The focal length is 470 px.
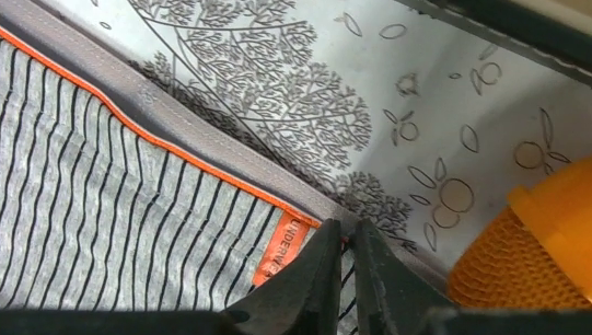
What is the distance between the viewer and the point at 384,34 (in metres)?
0.137

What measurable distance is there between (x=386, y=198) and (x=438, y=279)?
1.22 inches

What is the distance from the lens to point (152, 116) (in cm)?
15.9

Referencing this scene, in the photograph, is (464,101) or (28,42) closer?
(464,101)

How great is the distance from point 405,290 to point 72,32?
13.8cm

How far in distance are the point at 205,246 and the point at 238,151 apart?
0.036m

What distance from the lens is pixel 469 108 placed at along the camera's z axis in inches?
5.27

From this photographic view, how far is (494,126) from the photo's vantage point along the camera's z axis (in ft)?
0.436

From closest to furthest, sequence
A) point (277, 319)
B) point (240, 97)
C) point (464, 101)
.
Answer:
point (277, 319) → point (464, 101) → point (240, 97)

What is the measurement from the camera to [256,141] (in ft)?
0.515

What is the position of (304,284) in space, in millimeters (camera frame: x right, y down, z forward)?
(2, 23, 94)

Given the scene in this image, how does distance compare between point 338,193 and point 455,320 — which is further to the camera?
point 338,193

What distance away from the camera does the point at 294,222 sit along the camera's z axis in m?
0.154

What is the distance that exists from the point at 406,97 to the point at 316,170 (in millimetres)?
37

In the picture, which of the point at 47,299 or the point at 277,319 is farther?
the point at 47,299

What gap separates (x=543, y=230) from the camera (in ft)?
0.325

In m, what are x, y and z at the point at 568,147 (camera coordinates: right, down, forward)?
(0.078, -0.006, 0.128)

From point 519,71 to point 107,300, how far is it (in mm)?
163

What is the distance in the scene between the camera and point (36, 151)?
180mm

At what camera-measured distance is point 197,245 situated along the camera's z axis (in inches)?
6.53

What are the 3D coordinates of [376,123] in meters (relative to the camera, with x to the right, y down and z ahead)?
(0.025, -0.014, 0.143)

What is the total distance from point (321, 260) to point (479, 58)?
73 mm

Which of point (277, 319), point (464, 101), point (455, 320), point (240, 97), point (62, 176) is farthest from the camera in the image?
point (62, 176)
